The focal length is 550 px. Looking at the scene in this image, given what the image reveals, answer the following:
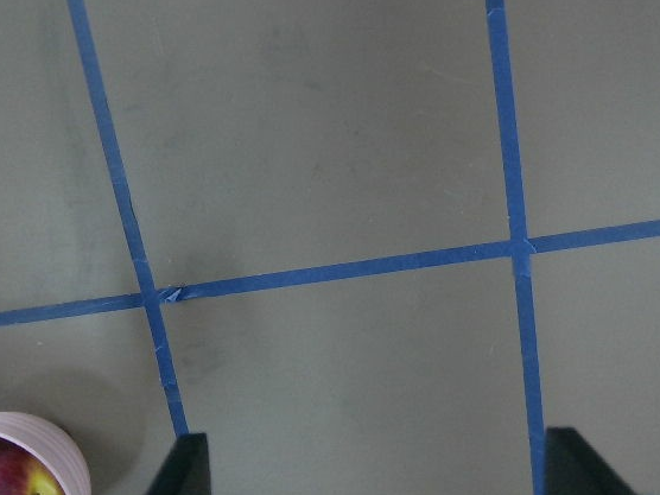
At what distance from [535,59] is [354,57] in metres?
0.101

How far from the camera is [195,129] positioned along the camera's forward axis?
329mm

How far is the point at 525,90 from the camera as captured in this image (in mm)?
308

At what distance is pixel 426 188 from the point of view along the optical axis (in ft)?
1.069

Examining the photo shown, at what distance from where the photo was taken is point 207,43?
0.317 m

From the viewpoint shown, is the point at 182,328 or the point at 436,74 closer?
the point at 436,74

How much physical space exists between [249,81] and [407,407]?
22.6cm

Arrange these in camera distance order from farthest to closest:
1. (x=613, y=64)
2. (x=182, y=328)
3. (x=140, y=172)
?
1. (x=182, y=328)
2. (x=140, y=172)
3. (x=613, y=64)

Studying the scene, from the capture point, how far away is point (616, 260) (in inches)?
12.85

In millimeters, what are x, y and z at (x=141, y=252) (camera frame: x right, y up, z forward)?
(-119, -3, 350)

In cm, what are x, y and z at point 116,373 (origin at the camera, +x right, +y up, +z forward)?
(-14.4, -8.5, 37.3)

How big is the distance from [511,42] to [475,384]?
206mm

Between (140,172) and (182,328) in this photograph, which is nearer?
(140,172)

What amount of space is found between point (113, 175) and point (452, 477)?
295 mm

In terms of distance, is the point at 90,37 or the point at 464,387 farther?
the point at 464,387

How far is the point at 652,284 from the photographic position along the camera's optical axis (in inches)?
12.91

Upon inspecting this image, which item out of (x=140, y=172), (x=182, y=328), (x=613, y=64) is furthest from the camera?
(x=182, y=328)

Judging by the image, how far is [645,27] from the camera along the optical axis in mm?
296

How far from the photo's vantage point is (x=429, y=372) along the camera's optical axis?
352 millimetres

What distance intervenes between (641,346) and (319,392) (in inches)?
7.97

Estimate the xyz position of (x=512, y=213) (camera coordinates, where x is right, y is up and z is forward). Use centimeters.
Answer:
(10.7, 2.0, 32.5)

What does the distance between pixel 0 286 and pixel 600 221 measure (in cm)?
38.1

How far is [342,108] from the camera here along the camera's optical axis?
1.047 ft
